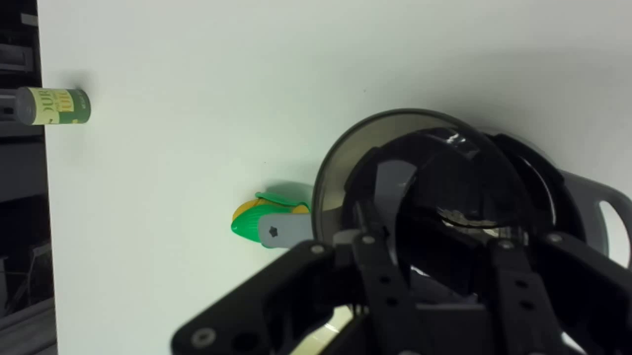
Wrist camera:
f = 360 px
the toy corn at pixel (247,222) distance to camera:
11.9 inches
farthest of the black pot at pixel (535,167) and the flat grey handle at pixel (286,230):
the flat grey handle
distant one of the spot at (314,264), the lid at pixel (340,158):
the lid at pixel (340,158)
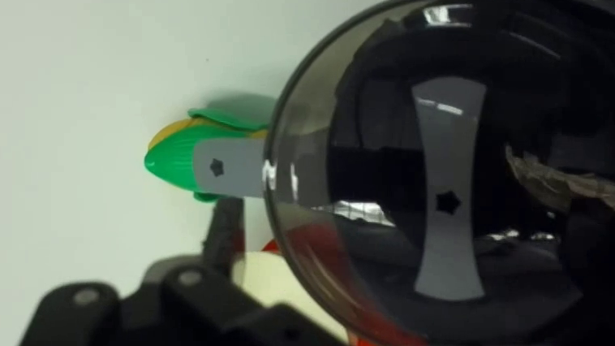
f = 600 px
the lid at pixel (366,303) distance to camera:
7.3 inches
farthest of the spot at (586,19) and the spot at (125,341):
the spot at (586,19)
distant one of the spot at (133,116), the spot at (565,75):
the spot at (133,116)
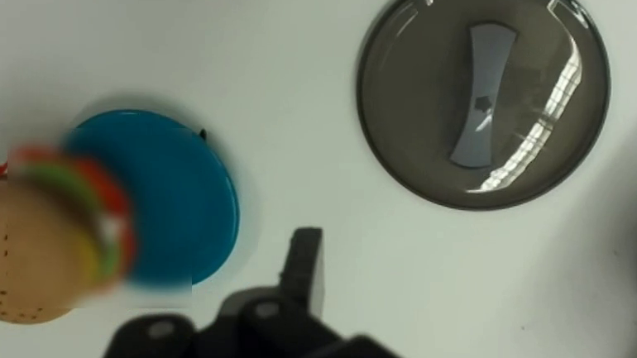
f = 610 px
the spot at (372,94) distance to camera:
11.2 inches
farthest of the toy burger at pixel (24,243) and the teal disc at pixel (174,202):
the teal disc
